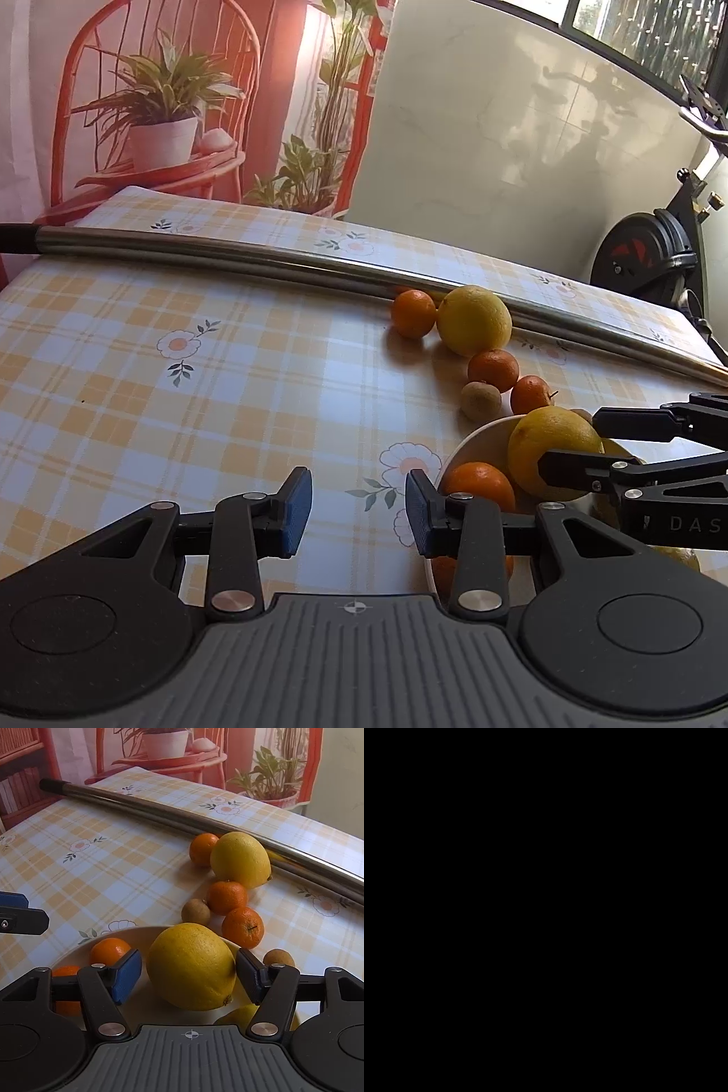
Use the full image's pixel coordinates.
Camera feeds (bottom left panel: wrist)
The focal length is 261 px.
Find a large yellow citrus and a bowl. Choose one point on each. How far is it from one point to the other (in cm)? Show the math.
Large yellow citrus: at (191, 966), depth ≈ 12.1 cm
Bowl: at (121, 933), depth ≈ 19.8 cm
Gap across the image ≈ 5.4 cm
Depth gap = 19.8 - 12.1 = 7.7 cm
Straight-line distance = sqrt(gap across the image^2 + depth gap^2) = sqrt(5.4^2 + 7.7^2) = 9.4 cm
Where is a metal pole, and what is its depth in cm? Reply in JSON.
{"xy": [340, 872], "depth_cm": 24.3}
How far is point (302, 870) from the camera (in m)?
0.26
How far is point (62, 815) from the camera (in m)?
0.41
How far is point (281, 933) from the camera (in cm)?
22.7
